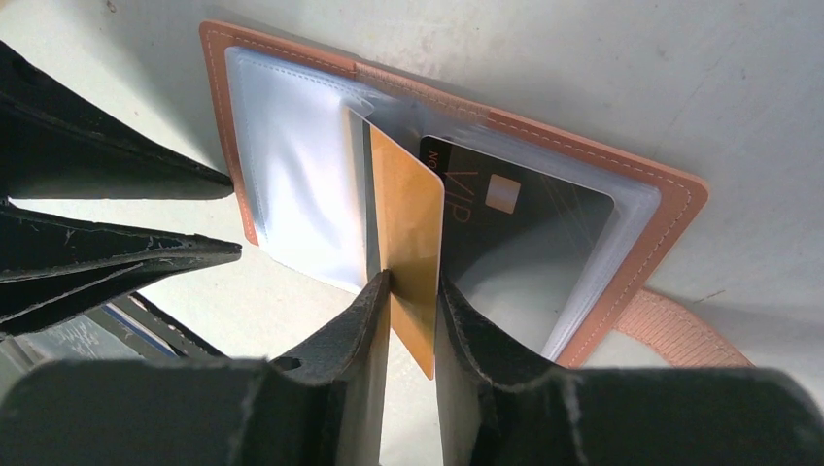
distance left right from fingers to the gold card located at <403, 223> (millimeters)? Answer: left by 2
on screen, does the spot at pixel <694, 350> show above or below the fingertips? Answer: below
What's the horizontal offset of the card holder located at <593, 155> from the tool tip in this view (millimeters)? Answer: right by 48
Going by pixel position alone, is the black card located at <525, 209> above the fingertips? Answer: yes
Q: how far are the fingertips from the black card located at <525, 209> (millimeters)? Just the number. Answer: 51
